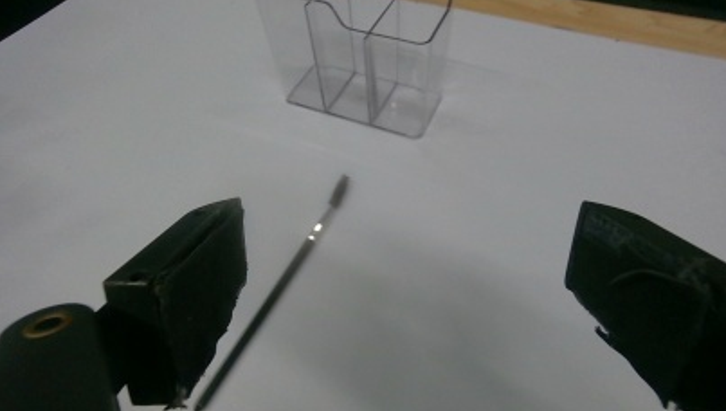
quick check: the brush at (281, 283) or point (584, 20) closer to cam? The brush at (281, 283).
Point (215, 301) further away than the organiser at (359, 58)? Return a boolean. False
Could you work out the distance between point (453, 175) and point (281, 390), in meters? 0.180 m.
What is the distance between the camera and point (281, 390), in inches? 8.4 in.
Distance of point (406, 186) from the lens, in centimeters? 28.3 cm.
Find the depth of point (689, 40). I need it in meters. 0.383 m.
